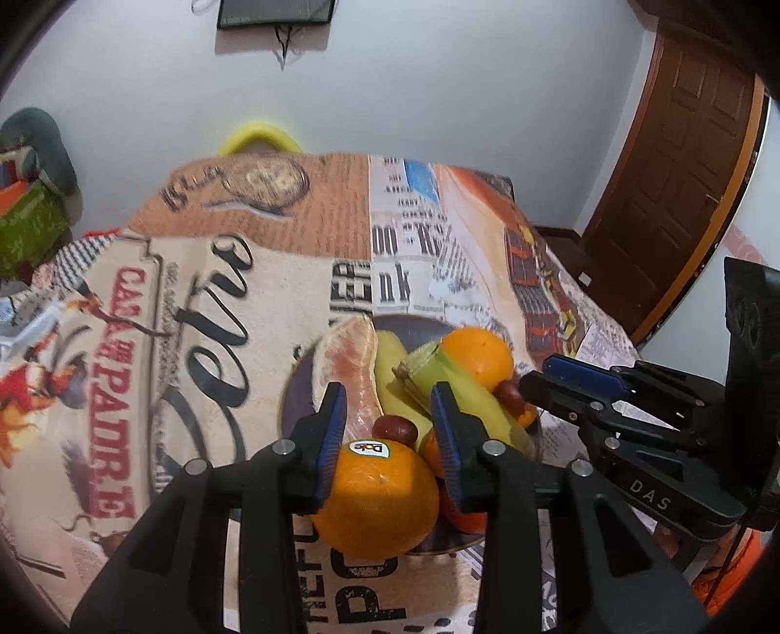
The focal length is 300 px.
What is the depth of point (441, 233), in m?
0.380
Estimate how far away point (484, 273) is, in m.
0.342
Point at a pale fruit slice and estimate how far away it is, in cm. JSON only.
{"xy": [345, 355], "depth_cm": 19.6}
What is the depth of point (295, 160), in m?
0.429
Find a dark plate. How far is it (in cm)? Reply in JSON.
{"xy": [415, 331], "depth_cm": 25.4}
